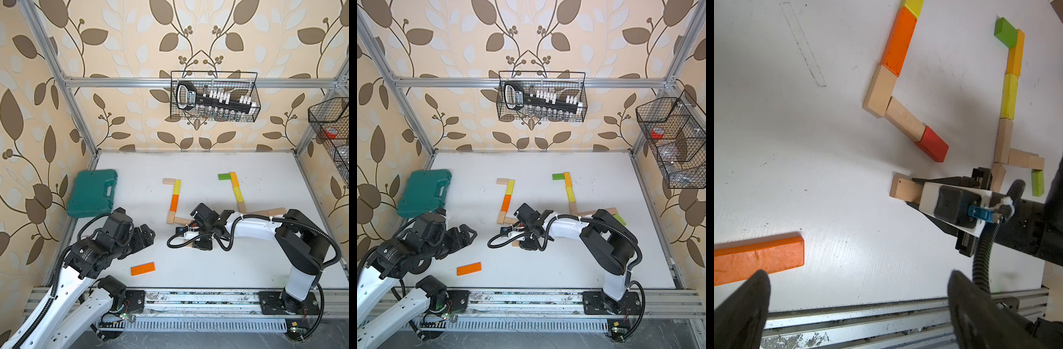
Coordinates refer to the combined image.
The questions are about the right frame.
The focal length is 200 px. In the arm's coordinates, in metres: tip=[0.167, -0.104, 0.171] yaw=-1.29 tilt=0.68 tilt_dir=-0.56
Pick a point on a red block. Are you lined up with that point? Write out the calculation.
Red block: pixel (931, 143)
Where the gripper would land if it went straight down: (786, 209)
Error right in the picture ≈ 0.216 m
Error up in the picture ≈ 0.076 m
Picture right, in the arm's axes = (cos(yaw), sin(yaw)) = (cos(-1.29), sin(-1.29)) = (0.277, -0.961)
Picture up, in the arm's axes = (-sin(yaw), cos(yaw)) = (0.961, 0.277)
Move = error right × picture right + error up × picture up = 0.216 × (0.277, -0.961) + 0.076 × (0.961, 0.277) = (0.133, -0.187) m
Goal = tip + move = (0.167, -0.104) + (0.133, -0.187) = (0.300, -0.291) m
Length of the move = √(0.133² + (-0.187)²) = 0.229 m
Lined up (within 0.02 m)? 0.229 ≥ 0.02, so no
